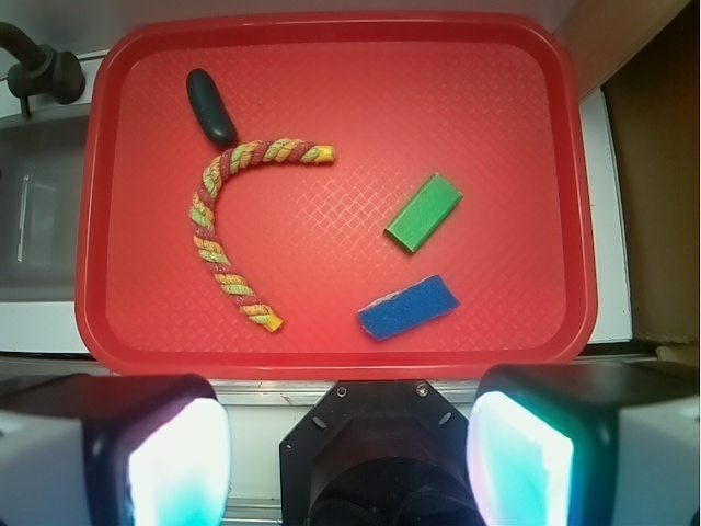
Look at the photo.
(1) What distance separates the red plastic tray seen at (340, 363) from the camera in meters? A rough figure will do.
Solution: Roughly 0.28 m.
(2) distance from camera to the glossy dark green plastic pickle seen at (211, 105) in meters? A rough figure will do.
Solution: Roughly 0.29 m.
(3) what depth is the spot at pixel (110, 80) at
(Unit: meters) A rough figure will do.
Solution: Roughly 0.30 m.
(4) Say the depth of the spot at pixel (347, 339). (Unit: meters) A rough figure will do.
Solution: Roughly 0.29 m.
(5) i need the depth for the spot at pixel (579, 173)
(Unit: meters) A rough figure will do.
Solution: Roughly 0.28 m.
